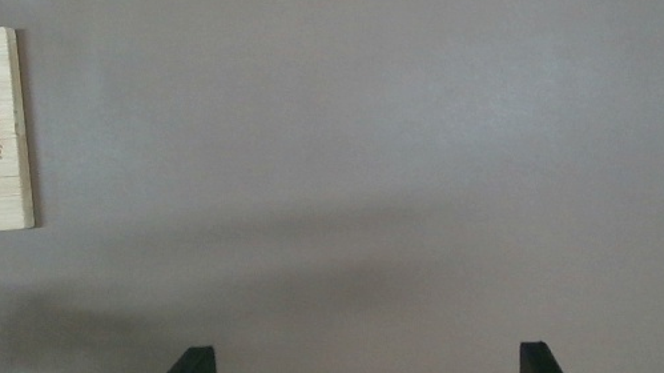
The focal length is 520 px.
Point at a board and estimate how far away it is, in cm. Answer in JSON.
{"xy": [3, 128], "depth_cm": 60.6}
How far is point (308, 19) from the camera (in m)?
0.609
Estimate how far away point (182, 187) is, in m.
0.616
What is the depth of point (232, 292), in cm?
61.6
